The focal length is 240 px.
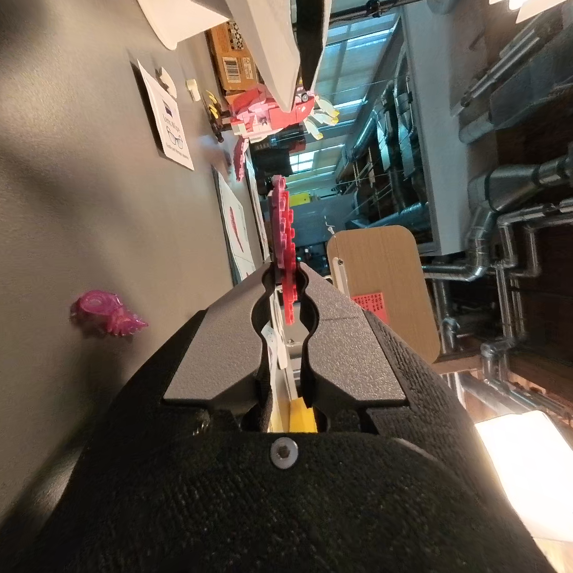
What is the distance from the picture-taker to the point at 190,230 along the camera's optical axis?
0.578 ft

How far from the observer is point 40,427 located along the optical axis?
2.41 inches

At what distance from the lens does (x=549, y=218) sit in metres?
2.111

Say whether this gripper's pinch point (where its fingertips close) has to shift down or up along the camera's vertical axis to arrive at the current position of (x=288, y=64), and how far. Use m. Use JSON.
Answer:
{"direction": "up", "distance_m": 0.092}

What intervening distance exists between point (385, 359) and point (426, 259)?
13.371 feet

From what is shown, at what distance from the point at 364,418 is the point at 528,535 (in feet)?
0.105

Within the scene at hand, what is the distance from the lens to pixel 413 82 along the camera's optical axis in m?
2.674

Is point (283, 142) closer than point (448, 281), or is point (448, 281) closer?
point (448, 281)

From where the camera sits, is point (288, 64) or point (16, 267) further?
point (288, 64)

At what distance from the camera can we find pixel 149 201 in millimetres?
130

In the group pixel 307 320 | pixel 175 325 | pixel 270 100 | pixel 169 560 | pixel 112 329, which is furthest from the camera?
pixel 270 100

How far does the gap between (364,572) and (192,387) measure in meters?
0.051

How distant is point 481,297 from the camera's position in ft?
10.470

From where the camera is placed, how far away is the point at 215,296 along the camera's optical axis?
200mm

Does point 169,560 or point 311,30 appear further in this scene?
point 311,30

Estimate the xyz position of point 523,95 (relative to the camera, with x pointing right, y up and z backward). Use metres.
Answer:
(1.867, 1.507, -1.896)

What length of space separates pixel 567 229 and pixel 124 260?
3370mm

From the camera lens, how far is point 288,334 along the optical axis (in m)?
4.762

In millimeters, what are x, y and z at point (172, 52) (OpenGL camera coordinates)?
(-98, 201, -207)

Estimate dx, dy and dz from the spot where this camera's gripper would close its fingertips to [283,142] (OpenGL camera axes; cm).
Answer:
(-6.7, 283.3, -458.9)

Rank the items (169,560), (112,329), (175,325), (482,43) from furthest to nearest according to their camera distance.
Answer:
(482,43), (175,325), (112,329), (169,560)

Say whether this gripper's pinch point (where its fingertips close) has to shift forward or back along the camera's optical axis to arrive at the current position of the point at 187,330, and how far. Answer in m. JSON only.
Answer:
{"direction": "back", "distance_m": 0.066}

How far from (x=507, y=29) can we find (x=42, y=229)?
12.809 feet

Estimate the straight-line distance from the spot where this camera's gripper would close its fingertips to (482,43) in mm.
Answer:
4019

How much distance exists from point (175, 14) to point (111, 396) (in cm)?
25.1

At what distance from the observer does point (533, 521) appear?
60.0cm

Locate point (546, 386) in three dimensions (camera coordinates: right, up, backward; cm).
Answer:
(254.5, -98.4, -235.5)
